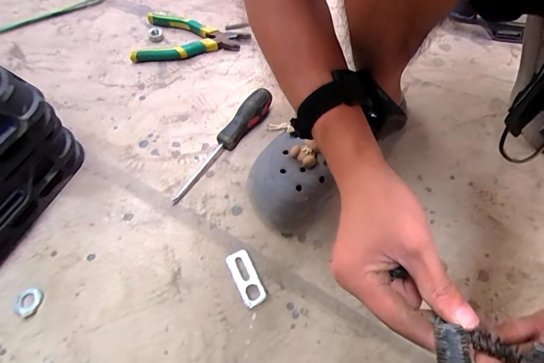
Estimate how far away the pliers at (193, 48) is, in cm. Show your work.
Edges: (130, 53), (240, 47)
Physical span across the line of sight ≈ 20.0 cm
Apparent span = sqrt((240 - 130)^2 + (53 - 47)^2) = 110 px
Focal length ≈ 340 px
Distance = focal length * physical span / apparent span = 340 * 20.0 / 110 = 61.8 cm
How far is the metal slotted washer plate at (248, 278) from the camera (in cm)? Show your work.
Edges: (234, 252), (258, 304)
Physical span across the line of sight ≈ 6.2 cm
Apparent span = sqrt((258 - 234)^2 + (304 - 252)^2) = 57 px
Distance = focal length * physical span / apparent span = 340 * 6.2 / 57 = 37.0 cm
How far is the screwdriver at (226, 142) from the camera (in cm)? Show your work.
Edges: (272, 97), (172, 199)
Physical span across the line of sight ≈ 19.4 cm
Apparent span = sqrt((272 - 172)^2 + (199 - 97)^2) = 143 px
Distance = focal length * physical span / apparent span = 340 * 19.4 / 143 = 46.1 cm
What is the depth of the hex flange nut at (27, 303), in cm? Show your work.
Edges: (37, 288), (19, 316)
Physical span across the line of sight ≈ 3.4 cm
Apparent span = sqrt((37 - 19)^2 + (316 - 288)^2) = 33 px
Distance = focal length * physical span / apparent span = 340 * 3.4 / 33 = 35.0 cm
